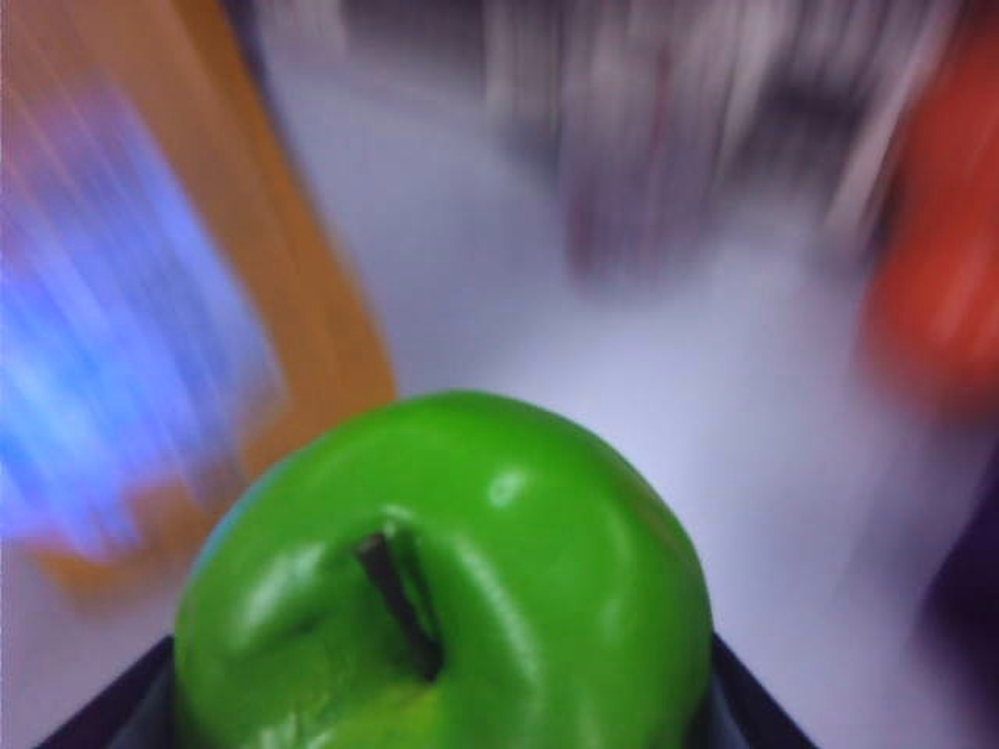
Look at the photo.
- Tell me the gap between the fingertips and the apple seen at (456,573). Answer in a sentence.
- From the fingertips, the distance to the apple seen at (456,573) comes to 1.8 centimetres.
